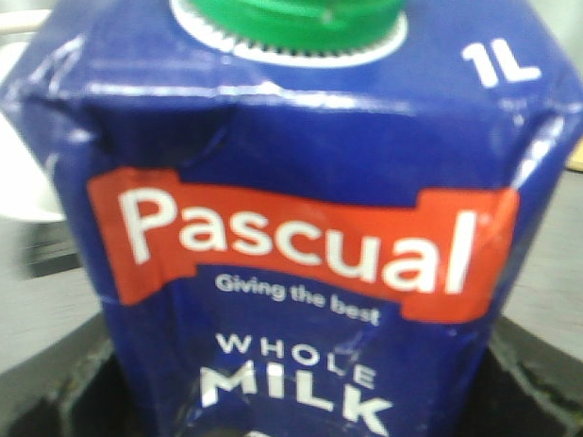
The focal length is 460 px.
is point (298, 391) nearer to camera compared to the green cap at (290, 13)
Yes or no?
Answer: No
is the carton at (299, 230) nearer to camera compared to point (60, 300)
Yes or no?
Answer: Yes
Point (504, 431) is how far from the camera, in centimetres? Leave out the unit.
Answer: 7.6
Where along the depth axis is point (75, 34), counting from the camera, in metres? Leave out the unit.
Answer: 0.054
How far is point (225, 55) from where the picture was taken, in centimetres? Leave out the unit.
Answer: 5.1
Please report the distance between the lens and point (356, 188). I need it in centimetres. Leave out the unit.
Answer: 5.1
